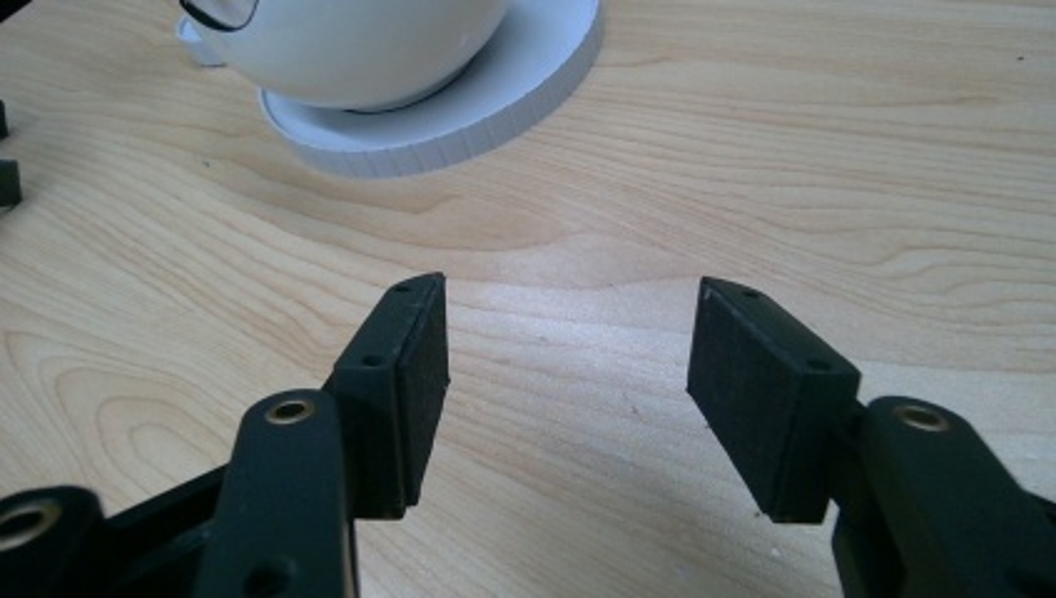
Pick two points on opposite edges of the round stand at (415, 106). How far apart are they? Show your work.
True size ~ 13.8 cm
Endpoints: (295, 149), (598, 41)
Apparent size = sqrt((598 - 295)**2 + (149 - 41)**2) = 322 px
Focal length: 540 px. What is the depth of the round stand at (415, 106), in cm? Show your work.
Distance = focal length * true size / apparent size = 540 * 13.8 / 322 = 23.1 cm
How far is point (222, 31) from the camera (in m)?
0.178
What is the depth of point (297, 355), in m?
0.187
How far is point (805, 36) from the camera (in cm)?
21.7
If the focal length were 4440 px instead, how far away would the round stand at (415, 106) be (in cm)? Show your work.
Distance = focal length * true size / apparent size = 4440 * 13.8 / 322 = 190.3 cm
